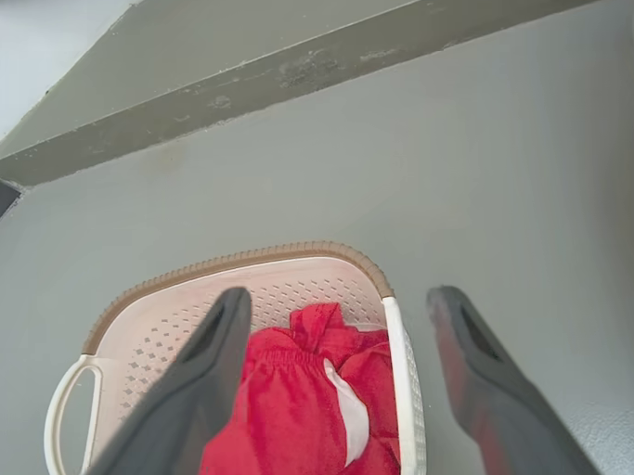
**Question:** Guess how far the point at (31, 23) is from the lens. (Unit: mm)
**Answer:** It's about 721mm away.

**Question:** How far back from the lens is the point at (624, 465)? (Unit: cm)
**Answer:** Approximately 31.1cm.

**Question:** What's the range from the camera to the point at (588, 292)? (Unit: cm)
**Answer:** That's 37.8cm.

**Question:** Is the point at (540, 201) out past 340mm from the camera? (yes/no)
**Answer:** Yes

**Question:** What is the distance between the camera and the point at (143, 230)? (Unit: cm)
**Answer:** Maybe 65.2cm.

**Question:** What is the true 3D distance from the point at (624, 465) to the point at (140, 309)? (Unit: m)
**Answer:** Approximately 0.416m.

